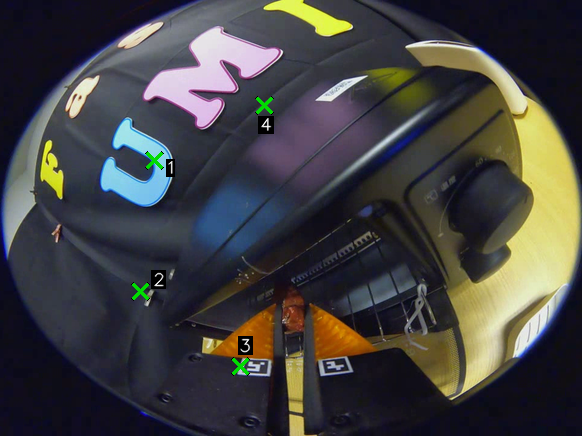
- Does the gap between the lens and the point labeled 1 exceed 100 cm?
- no
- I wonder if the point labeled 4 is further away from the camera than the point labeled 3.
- yes
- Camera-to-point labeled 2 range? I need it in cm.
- around 67.9 cm
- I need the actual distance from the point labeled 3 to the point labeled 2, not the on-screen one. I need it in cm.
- around 99.0 cm
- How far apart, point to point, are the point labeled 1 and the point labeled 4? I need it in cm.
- around 38.0 cm
